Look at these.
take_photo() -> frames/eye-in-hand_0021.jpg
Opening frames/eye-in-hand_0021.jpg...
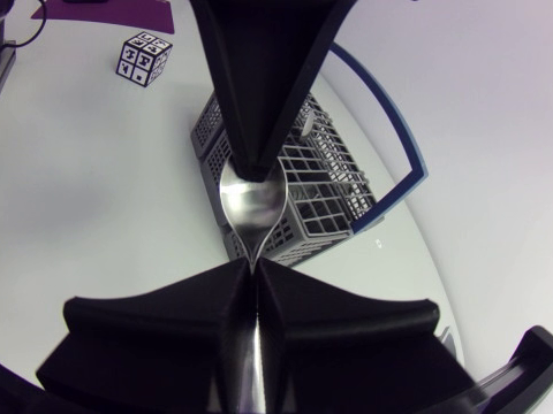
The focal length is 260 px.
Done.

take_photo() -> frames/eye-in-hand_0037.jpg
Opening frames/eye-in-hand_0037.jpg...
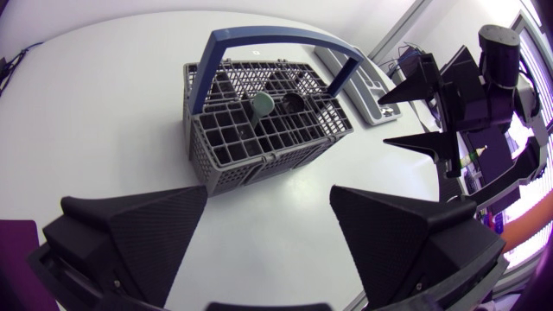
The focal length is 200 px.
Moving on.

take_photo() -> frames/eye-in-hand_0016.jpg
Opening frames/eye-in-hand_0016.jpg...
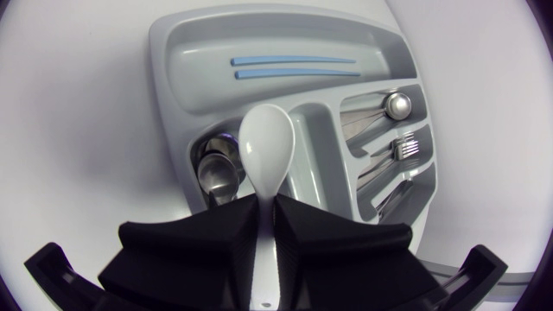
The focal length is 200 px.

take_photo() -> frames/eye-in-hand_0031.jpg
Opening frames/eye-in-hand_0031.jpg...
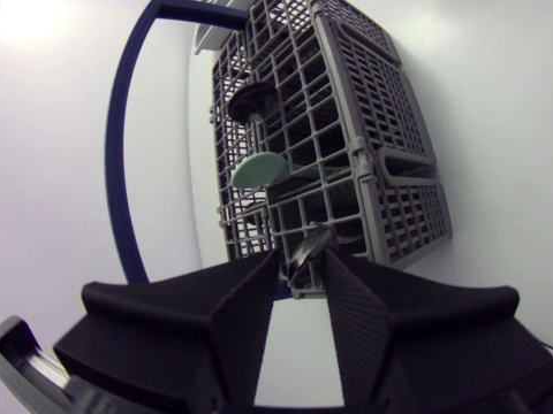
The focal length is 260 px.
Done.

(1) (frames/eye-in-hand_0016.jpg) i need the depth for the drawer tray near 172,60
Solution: The drawer tray near 172,60 sits about 135 millimetres away.
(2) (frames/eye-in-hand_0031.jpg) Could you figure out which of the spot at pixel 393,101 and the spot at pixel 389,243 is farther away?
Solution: The spot at pixel 393,101 is further.
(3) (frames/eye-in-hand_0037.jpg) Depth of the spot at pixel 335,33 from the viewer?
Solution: 948 millimetres from the camera.
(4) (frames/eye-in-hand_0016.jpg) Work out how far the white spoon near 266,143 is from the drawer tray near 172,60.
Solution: It's about 107 millimetres.
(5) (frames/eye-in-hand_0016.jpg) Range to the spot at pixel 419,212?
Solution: It's 216 millimetres away.
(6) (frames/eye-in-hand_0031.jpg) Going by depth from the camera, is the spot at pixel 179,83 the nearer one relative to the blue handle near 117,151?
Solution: No.
